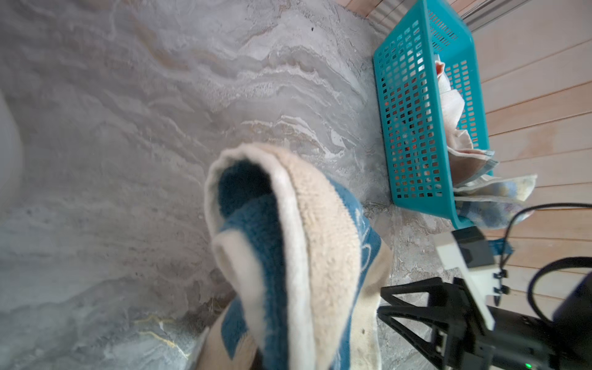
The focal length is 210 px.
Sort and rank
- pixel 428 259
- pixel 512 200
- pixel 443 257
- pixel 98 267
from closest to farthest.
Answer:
pixel 98 267 → pixel 443 257 → pixel 512 200 → pixel 428 259

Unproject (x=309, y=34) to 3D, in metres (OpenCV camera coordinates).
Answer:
(0.028, -0.213, 0.303)

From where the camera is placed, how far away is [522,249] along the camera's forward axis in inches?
20.61

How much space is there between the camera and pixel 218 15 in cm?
22.5

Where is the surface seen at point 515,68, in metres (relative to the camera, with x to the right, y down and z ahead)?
(0.517, -0.261, 0.476)

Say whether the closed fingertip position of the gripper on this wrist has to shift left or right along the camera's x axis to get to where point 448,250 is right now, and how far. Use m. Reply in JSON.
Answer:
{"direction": "right", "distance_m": 0.171}

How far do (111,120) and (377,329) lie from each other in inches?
16.72

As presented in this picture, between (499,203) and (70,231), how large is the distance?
0.46 metres

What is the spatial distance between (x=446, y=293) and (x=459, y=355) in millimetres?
59

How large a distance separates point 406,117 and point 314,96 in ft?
0.53

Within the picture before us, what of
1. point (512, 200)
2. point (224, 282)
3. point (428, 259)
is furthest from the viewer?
point (428, 259)

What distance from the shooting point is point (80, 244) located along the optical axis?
15.0 cm

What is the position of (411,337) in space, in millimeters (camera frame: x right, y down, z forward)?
(149, 169, 254)

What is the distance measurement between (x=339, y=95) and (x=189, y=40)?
0.22 meters

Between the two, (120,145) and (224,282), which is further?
(224,282)

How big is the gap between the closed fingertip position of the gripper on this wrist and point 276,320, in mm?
25

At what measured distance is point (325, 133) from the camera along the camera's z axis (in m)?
0.30

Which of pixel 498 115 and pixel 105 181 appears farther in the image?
pixel 498 115

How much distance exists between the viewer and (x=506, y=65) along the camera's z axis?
1.591ft

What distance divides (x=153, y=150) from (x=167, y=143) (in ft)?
0.04

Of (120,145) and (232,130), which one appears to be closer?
(120,145)

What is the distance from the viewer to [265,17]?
26.2 cm

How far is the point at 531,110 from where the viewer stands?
47.0cm

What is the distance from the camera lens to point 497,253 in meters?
0.22

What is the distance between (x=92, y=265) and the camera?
152 mm

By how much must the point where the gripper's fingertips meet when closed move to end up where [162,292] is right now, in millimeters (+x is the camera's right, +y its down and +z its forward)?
(-107, 30, 81)

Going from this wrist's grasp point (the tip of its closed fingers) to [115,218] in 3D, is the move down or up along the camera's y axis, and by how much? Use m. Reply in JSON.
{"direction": "up", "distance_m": 0.030}
